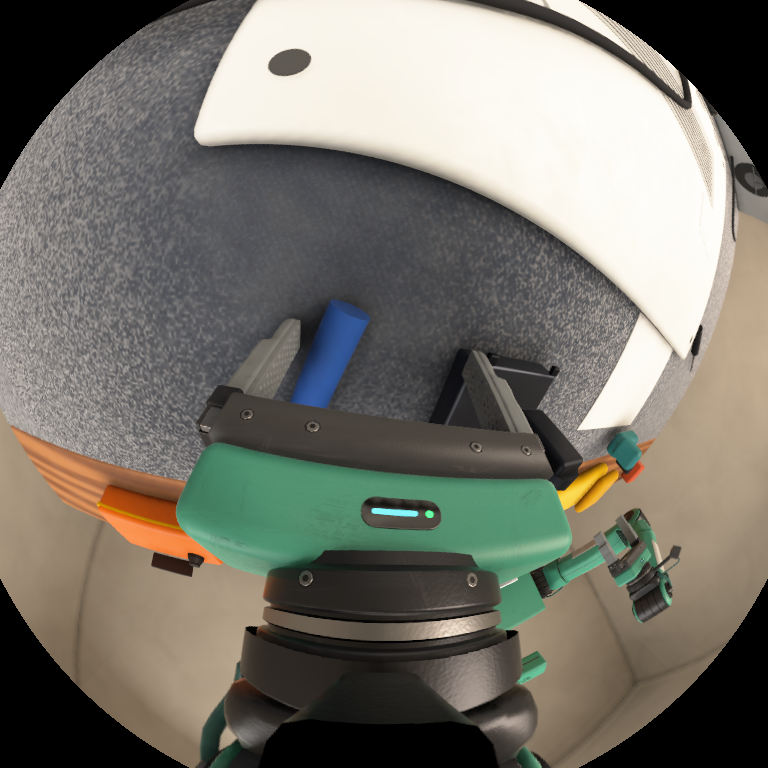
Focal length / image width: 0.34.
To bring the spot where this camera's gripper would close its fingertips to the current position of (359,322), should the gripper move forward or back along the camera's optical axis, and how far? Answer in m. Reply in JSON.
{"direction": "back", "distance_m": 0.024}

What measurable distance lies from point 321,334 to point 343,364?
0.90 inches

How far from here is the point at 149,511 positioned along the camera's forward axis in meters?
0.20

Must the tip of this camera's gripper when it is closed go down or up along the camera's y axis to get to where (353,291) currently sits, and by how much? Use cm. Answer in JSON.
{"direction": "up", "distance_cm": 3.3}

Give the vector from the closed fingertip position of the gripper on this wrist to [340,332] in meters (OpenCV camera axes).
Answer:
(-0.025, -0.005, -0.024)

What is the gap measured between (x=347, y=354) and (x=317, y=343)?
0.02 metres

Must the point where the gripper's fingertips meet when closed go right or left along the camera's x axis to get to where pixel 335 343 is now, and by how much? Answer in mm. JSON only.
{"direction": "left", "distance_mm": 28}

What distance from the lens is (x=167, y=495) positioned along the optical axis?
0.23 meters

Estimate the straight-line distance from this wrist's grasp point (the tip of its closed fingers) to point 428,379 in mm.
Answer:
56

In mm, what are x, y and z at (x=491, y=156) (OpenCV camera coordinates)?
(60, -127, 96)

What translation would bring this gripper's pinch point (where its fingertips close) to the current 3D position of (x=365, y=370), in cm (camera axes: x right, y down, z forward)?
(-1.4, 1.4, 2.3)

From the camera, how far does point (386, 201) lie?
0.12m

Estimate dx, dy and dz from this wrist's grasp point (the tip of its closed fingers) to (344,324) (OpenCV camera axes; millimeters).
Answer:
(-23, -9, -26)

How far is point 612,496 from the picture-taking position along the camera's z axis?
55.41 inches

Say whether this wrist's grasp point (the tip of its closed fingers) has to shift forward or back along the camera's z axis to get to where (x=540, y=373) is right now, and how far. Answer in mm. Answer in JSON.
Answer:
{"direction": "forward", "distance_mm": 31}

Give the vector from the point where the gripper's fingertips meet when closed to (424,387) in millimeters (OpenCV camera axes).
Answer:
(31, 26, 43)

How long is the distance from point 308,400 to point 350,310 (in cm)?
6.2

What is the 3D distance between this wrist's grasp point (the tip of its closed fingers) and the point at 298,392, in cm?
6.3

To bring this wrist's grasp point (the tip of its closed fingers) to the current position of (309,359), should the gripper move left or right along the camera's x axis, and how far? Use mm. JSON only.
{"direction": "left", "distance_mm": 46}

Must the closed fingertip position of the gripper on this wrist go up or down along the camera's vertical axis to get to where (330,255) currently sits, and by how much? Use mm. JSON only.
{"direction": "up", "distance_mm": 52}
